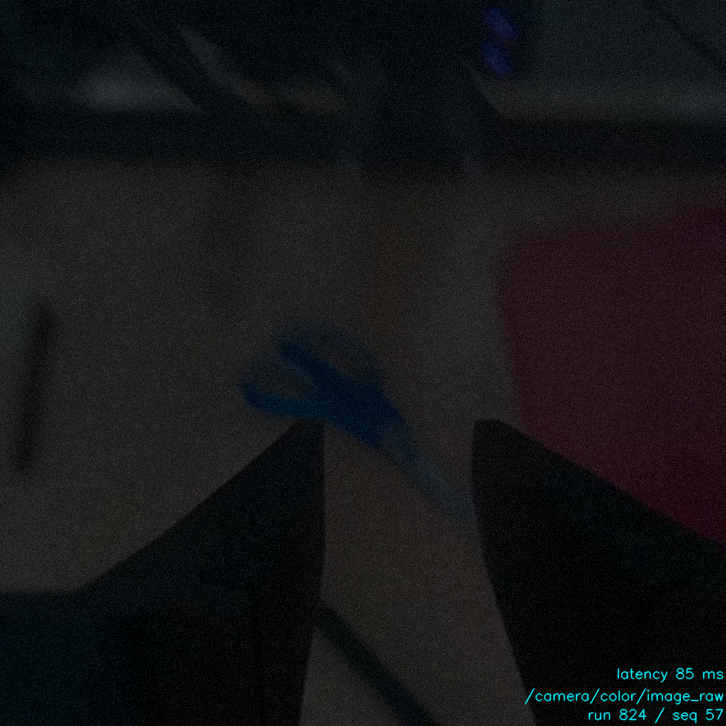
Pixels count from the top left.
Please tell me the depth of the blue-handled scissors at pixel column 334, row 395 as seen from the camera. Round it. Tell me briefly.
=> Roughly 15 inches from the viewpoint.
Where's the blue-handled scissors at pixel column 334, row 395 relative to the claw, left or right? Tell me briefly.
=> Left, that's it.
